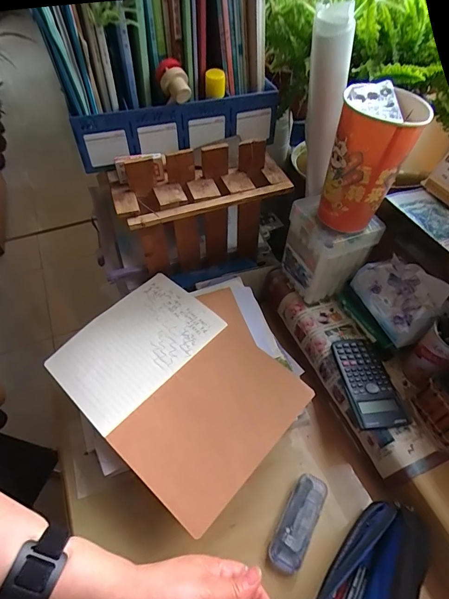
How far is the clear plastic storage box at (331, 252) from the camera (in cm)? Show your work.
Opposite edges: (375, 215), (306, 303)
Real size ≈ 20.3 cm
Size in the image = √((375 - 306)² + (303 - 215)²) = 112 px
Focal length ≈ 360 px
Distance = focal length · real size / size in the image = 360 · 20.3 / 112 = 65.2 cm
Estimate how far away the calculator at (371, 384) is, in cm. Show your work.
Opposite edges: (346, 339), (388, 428)
Real size ≈ 15.6 cm
Size in the image = √((388 - 346)² + (428 - 339)²) = 98 px
Distance = focal length · real size / size in the image = 360 · 15.6 / 98 = 57.3 cm
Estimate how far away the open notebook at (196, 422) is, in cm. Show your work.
Opposite edges: (116, 303), (256, 469)
Real size ≈ 34.3 cm
Size in the image = √((256 - 116)² + (469 - 303)²) = 217 px
Distance = focal length · real size / size in the image = 360 · 34.3 / 217 = 56.9 cm
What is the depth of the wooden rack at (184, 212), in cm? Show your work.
Opposite edges: (115, 212), (292, 186)
Real size ≈ 30.8 cm
Size in the image = √((292 - 115)² + (212 - 186)²) = 179 px
Distance = focal length · real size / size in the image = 360 · 30.8 / 179 = 61.9 cm
